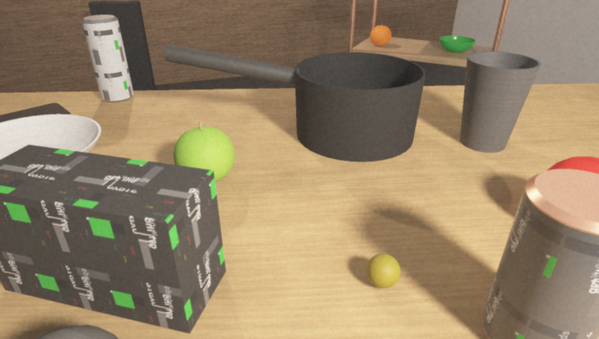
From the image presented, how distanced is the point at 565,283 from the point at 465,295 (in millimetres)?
106

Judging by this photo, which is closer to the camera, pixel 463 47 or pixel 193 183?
pixel 193 183

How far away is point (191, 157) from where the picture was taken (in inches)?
16.97

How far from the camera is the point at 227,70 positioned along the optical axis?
53.1 cm

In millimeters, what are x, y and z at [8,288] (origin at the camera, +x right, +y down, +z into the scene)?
(-233, 95, 327)

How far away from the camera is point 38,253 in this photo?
293 millimetres

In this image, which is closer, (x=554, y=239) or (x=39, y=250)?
(x=554, y=239)

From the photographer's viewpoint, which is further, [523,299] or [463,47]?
[463,47]

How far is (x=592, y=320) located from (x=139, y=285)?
0.283 metres

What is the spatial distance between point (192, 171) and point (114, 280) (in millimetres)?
93

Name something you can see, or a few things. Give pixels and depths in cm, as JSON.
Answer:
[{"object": "box", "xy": [111, 234], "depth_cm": 26.2}, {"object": "ball", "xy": [383, 270], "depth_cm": 31.7}, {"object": "pot", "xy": [337, 109], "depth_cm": 48.5}, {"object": "cup", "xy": [494, 97], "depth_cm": 49.2}]

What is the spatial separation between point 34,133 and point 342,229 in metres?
0.435

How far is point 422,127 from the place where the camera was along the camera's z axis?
605 mm

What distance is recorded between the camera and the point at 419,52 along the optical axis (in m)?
1.546

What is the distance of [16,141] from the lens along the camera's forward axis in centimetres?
53.2

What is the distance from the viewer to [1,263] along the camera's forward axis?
1.022 ft

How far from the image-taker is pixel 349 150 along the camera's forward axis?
507mm

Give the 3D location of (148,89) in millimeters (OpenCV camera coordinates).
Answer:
(-911, -484, 2466)
